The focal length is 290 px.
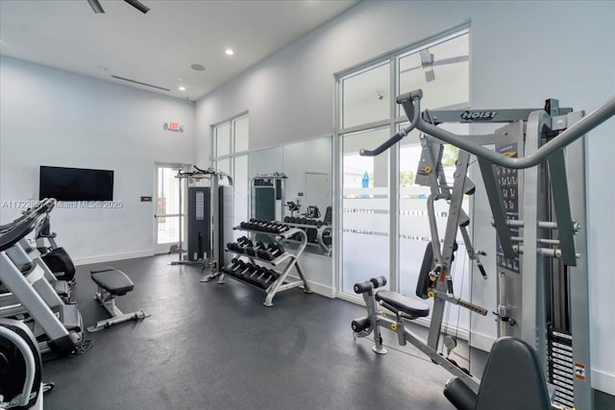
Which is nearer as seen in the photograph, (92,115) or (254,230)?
(254,230)

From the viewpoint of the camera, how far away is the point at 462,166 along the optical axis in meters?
2.01

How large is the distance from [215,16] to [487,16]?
11.0 feet

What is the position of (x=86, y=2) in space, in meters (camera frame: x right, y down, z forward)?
(-2.83, -2.59, 3.76)

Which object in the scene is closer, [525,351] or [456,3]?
[525,351]

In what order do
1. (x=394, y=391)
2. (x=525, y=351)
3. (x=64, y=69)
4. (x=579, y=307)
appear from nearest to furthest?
(x=525, y=351), (x=579, y=307), (x=394, y=391), (x=64, y=69)

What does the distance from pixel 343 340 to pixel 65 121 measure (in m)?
6.70

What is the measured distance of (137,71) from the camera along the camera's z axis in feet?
19.3

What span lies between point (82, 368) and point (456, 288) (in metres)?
3.43

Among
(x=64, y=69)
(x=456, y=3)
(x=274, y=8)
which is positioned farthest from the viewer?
(x=64, y=69)

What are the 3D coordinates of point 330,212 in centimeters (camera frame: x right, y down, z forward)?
(32, 11, 418)

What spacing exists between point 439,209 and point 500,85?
1.27 metres

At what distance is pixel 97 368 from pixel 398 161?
3.52 metres

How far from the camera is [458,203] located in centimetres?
204

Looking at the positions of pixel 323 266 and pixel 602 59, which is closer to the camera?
pixel 602 59

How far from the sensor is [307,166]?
4539mm

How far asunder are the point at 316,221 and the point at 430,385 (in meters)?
2.54

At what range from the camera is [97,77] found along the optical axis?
6203 mm

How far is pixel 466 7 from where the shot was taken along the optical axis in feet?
9.33

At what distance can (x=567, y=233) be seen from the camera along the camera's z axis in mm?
1178

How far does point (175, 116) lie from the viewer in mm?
7410

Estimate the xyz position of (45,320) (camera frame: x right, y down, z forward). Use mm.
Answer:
(-1958, 862, 2205)

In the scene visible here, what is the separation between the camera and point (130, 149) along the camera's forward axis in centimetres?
670
